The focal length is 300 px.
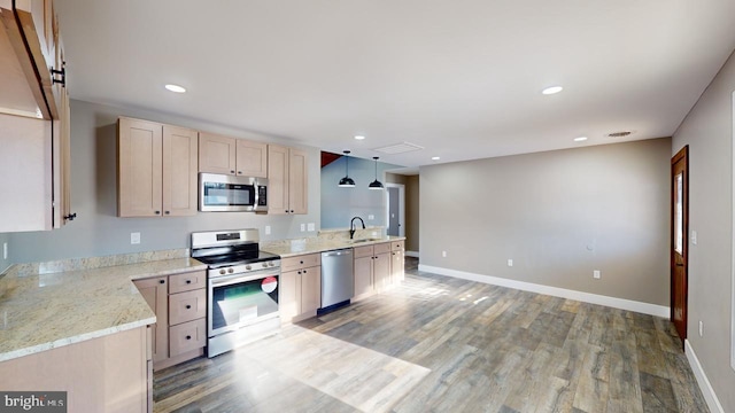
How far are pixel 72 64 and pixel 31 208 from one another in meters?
1.32

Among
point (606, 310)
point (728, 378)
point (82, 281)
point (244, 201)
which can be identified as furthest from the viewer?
point (606, 310)

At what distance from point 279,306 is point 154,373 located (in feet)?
4.06

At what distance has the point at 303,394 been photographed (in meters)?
2.32

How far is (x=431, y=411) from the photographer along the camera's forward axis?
84.7 inches

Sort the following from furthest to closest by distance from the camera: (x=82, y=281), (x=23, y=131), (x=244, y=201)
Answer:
(x=244, y=201), (x=82, y=281), (x=23, y=131)

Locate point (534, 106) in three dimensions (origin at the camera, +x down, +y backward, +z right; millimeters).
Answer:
(-954, -2807, 1586)

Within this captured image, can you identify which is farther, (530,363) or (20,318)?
(530,363)

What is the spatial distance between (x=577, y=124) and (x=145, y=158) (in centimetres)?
459

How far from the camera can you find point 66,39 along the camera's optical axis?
5.73 feet

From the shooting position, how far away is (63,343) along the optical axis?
135cm

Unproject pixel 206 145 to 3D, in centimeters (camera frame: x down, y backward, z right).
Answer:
(-66, -320, -174)

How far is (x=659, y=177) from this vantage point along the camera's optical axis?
404 centimetres

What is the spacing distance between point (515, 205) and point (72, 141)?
19.7 feet

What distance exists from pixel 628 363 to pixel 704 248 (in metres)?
1.25

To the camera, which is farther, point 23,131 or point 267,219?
point 267,219

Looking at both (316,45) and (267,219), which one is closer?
(316,45)

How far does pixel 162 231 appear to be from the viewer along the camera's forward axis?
3.14 m

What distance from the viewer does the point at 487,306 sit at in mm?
4352

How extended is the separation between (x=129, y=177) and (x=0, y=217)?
160 cm

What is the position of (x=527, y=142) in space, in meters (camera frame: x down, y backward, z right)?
(-0.94, -4.36, 2.36)

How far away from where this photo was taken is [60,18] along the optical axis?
1.55 m

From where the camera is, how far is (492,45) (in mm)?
1797
